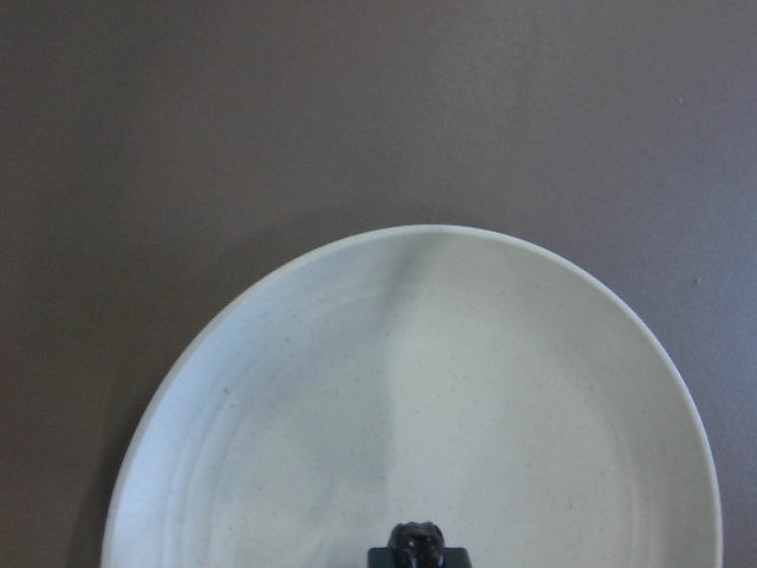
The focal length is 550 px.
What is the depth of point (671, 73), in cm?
24.3
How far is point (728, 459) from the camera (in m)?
0.225
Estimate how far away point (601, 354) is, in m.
0.205
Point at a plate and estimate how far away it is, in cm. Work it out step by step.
Location: (445, 375)
Endpoints: (154, 397), (690, 397)
Size in the image = 690 - 154 = 536 px
Physical size: about 18.5 cm
Distance from the camera = focal length * physical size / size in the image = 550 * 18.5 / 536 = 19.0 cm
